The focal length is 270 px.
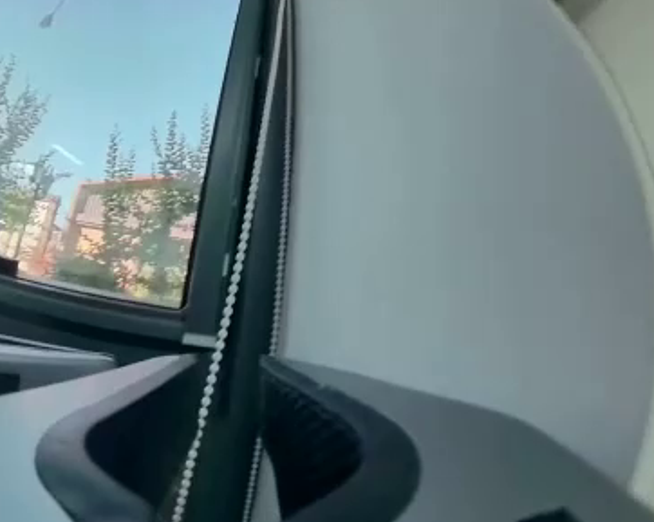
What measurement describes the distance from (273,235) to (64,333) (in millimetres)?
226

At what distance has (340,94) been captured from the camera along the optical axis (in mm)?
188

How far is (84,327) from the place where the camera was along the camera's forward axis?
0.602 ft

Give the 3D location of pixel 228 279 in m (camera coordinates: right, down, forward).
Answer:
(-0.095, 0.019, 0.258)

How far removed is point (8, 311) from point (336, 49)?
39.5 cm

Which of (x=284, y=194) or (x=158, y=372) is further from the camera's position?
(x=284, y=194)

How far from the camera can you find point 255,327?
0.221 metres

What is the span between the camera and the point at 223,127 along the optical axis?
273mm

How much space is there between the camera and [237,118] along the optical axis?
281 millimetres

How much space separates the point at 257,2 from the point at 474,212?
0.496m

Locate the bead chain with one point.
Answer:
[233, 277]

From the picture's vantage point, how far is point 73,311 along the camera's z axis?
0.177 m

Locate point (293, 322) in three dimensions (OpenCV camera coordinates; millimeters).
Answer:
(-25, 49, 217)

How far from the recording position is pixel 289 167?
0.261 m

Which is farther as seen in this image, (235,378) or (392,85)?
(235,378)

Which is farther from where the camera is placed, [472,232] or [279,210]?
[279,210]

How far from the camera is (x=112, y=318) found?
196 millimetres

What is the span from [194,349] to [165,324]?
0.038m
